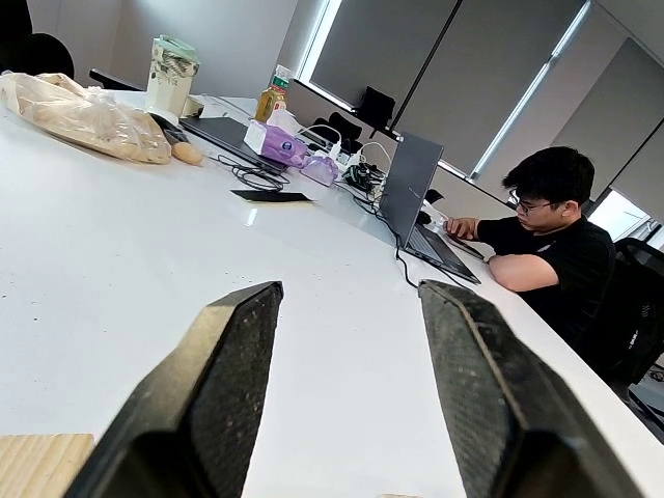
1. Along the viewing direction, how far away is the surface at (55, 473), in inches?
Depth: 5.0 inches.
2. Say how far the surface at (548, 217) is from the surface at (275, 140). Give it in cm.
Around 83.8 centimetres, point to point.
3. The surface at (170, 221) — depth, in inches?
That's 14.3 inches.
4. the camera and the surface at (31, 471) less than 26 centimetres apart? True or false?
true
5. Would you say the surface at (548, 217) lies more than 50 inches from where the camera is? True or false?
false
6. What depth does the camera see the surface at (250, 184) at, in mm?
Maybe 592 millimetres.
